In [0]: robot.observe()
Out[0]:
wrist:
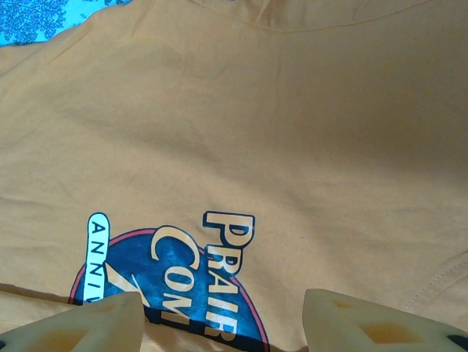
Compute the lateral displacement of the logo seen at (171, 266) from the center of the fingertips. Left 1.4 inches.
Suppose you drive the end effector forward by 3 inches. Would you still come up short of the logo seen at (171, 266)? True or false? True.
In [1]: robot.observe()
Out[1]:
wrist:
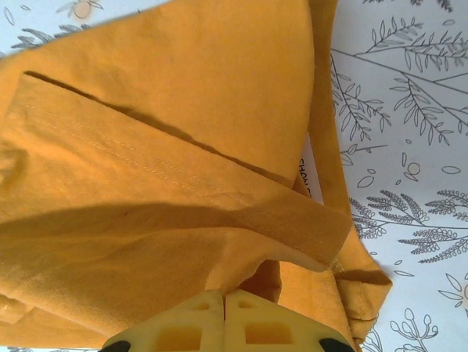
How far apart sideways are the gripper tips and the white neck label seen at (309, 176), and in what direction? Right 1.9 inches.
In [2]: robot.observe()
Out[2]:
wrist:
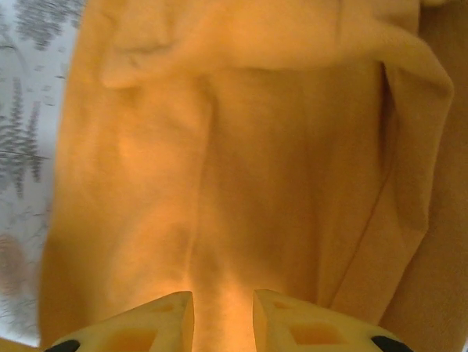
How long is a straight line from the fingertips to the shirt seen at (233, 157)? 2.2 inches.
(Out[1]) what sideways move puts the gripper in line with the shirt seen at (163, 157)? Left 1.2 inches.
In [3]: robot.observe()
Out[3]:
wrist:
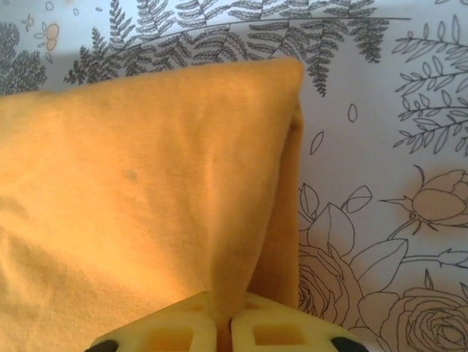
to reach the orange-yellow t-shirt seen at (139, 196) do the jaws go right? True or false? False.
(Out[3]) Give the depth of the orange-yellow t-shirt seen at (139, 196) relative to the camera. 4.4 inches.
